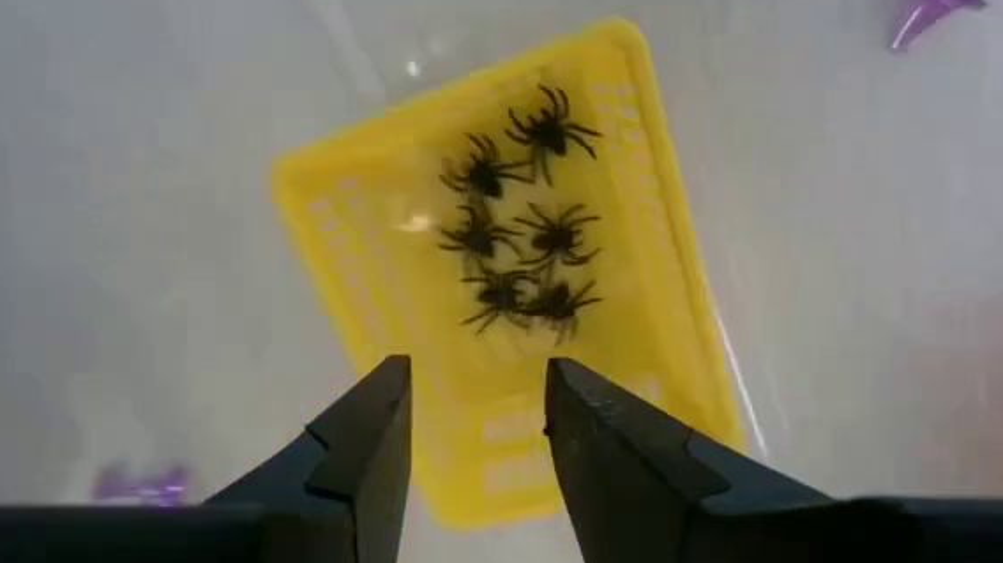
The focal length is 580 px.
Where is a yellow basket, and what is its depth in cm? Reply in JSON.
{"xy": [389, 207], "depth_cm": 22.3}
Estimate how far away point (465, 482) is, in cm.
22.6
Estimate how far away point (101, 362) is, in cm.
27.9
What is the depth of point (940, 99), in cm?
19.3
